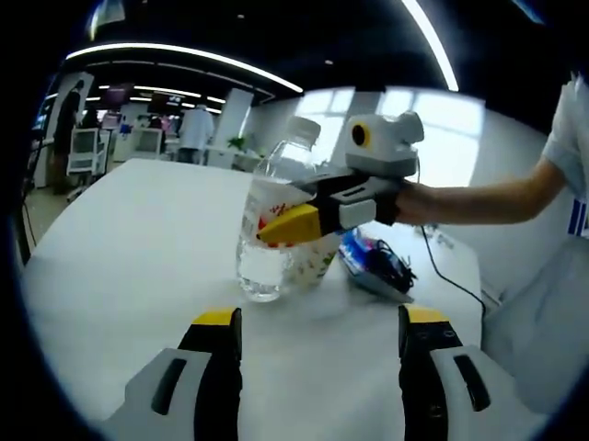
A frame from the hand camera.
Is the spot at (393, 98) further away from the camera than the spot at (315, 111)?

No

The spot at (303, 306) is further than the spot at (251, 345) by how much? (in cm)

7

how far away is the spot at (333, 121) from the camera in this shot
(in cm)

340

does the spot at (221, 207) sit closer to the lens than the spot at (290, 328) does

No

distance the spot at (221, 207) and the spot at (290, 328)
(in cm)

34

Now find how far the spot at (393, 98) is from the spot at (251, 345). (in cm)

348

